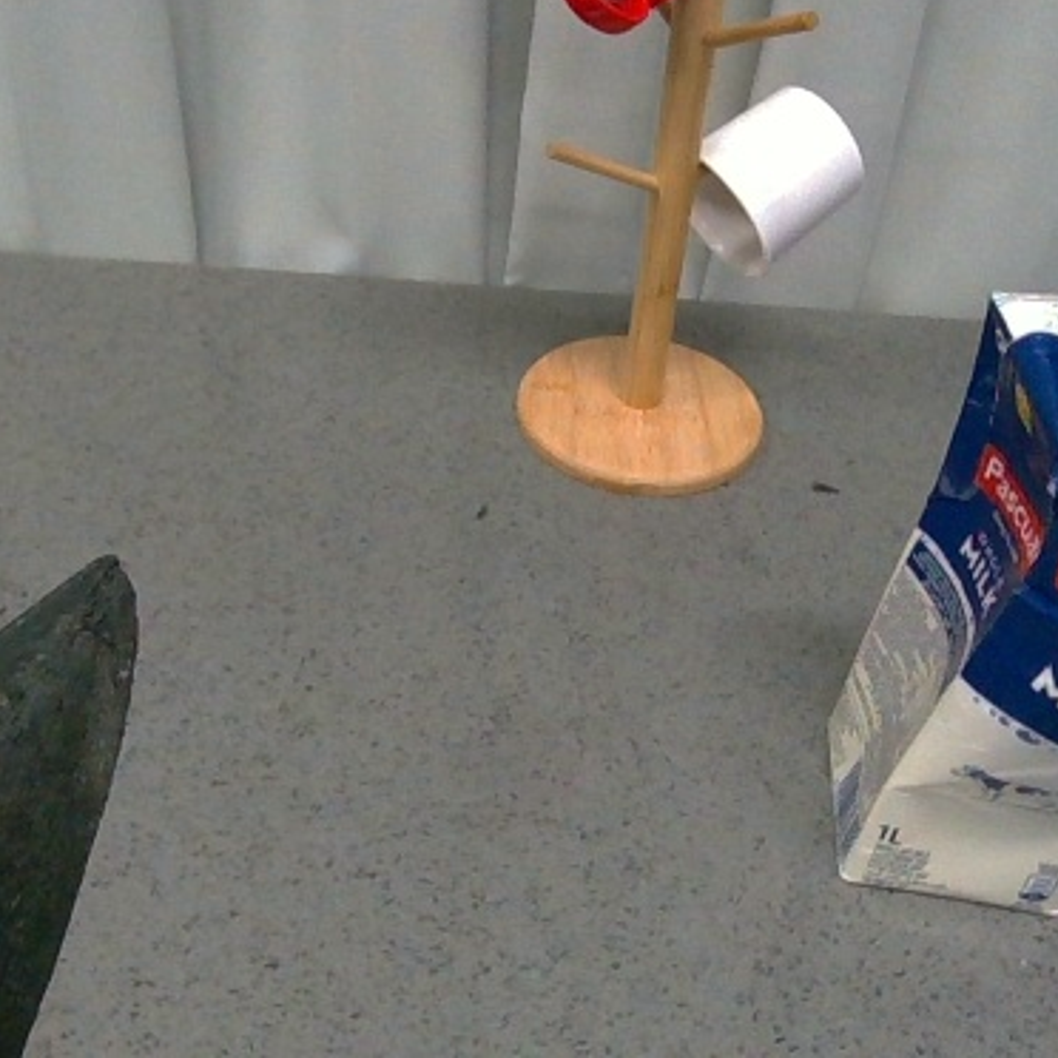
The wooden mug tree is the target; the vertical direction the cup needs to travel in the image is down.
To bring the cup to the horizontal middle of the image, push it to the left.
